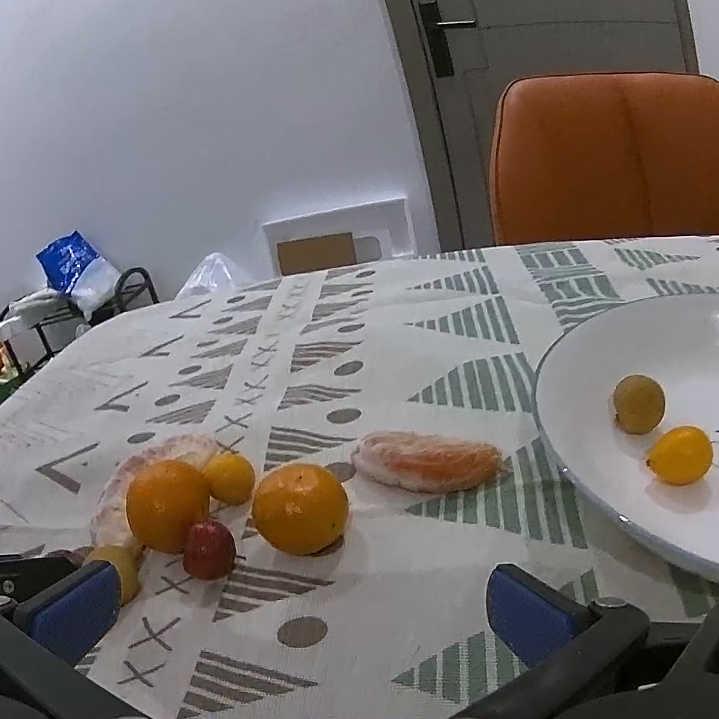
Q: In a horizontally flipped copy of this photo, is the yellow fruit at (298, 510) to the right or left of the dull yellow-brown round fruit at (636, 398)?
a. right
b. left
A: a.
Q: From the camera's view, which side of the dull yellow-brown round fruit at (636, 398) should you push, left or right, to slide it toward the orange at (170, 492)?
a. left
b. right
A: b.
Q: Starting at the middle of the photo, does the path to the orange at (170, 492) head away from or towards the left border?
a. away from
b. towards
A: b.
